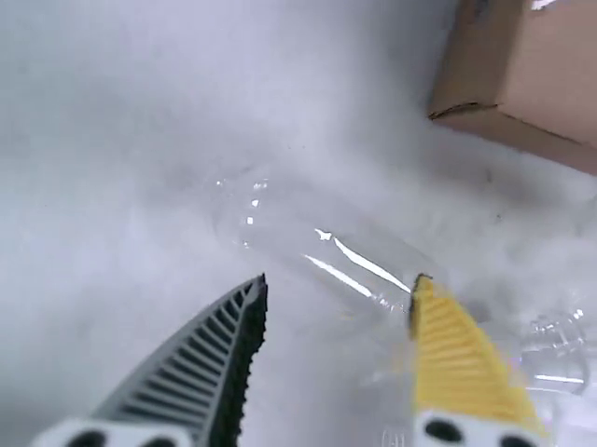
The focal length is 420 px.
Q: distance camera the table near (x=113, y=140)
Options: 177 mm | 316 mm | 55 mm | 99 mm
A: 177 mm
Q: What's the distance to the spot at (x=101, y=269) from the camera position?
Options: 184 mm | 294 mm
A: 184 mm
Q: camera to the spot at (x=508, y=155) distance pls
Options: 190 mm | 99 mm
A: 190 mm
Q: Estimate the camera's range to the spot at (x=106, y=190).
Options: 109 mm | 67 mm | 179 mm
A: 179 mm
